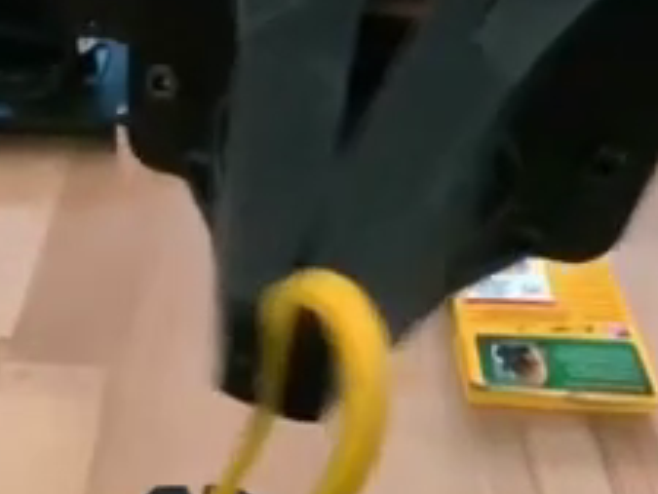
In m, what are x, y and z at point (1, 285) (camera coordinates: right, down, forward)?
(-0.154, 0.017, 0.431)

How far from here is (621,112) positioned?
0.427ft

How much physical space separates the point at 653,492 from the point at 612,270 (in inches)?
5.64

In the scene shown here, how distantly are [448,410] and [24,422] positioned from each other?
168 millimetres

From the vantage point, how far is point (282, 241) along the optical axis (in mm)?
81

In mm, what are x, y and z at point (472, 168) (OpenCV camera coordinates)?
(13, -7, 99)

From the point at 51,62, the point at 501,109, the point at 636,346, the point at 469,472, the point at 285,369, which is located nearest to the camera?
the point at 285,369

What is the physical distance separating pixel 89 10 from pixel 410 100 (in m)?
0.08

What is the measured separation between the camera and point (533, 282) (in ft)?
1.48

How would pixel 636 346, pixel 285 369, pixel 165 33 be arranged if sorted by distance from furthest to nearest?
pixel 636 346
pixel 165 33
pixel 285 369

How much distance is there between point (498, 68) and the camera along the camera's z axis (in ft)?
0.32

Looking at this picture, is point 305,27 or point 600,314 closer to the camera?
point 305,27

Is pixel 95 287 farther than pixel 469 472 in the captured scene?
Yes

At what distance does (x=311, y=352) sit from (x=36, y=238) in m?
0.42

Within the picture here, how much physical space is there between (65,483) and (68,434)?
2.7 centimetres

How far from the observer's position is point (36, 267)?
446 millimetres

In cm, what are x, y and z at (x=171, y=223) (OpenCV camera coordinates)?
(-8.2, -1.2, 48.8)

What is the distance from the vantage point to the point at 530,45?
4.01 inches

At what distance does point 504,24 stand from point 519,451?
11.62 inches

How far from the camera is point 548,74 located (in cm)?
12.8

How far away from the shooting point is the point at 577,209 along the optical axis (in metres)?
0.14

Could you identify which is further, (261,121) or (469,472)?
(469,472)

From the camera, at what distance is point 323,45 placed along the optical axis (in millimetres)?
98
